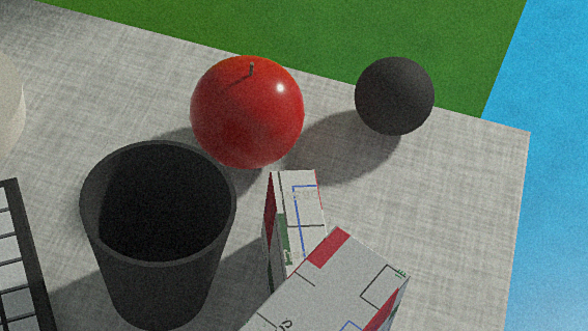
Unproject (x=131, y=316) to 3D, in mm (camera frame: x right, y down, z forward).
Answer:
(-93, 86, 523)

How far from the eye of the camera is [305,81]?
2.210 ft

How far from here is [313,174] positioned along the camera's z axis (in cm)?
53.4

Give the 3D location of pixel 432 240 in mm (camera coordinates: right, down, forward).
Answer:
(89, 48, 597)

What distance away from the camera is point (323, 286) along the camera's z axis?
0.348 m

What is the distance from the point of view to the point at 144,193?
20.87 inches

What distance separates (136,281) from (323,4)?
2.191 ft

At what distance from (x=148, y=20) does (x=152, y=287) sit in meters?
0.750

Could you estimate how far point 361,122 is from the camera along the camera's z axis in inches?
25.74

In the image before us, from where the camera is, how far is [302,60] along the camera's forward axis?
3.805 feet

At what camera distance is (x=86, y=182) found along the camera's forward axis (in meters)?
0.485

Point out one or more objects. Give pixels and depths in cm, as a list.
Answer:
- cup (158, 225): 55.1 cm
- ball (394, 95): 60.8 cm

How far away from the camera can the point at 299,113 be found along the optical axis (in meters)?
0.586
